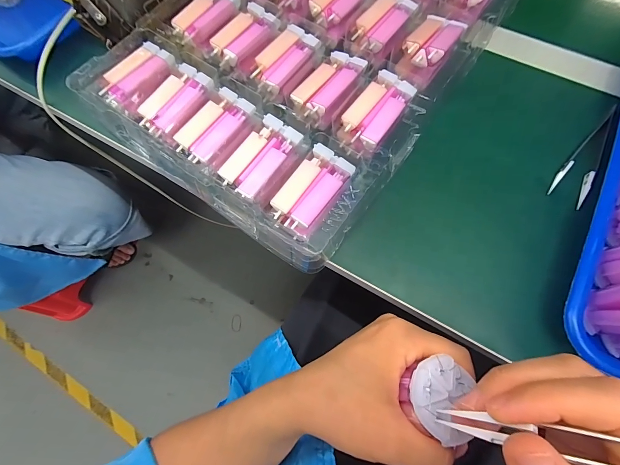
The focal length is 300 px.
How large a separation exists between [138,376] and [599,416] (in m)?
1.19

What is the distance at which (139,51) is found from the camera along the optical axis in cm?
29.4

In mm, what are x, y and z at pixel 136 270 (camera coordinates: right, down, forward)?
(-594, 130, 1037)

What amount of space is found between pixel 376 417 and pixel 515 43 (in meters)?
0.42

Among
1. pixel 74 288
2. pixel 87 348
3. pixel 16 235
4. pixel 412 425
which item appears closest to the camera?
pixel 412 425

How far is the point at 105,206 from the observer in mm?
561

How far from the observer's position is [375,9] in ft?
1.02

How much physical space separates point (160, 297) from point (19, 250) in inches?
19.47

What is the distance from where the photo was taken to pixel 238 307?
99.3cm

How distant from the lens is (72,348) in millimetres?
1039

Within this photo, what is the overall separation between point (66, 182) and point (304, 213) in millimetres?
553

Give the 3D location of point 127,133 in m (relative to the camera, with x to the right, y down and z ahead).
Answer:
(-0.173, -0.094, 0.287)

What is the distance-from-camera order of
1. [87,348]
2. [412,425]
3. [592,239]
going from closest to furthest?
[412,425] < [592,239] < [87,348]

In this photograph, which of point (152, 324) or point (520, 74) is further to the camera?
point (152, 324)

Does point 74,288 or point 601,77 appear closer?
point 601,77

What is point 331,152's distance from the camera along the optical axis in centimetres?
25.2

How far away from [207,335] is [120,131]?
2.766ft

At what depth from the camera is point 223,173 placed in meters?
0.25

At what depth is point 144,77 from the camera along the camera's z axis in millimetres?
288

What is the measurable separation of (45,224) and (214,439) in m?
0.54

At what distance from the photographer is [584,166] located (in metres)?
0.28

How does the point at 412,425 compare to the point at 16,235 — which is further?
the point at 16,235

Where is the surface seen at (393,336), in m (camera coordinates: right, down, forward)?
(0.048, 0.059, 0.174)
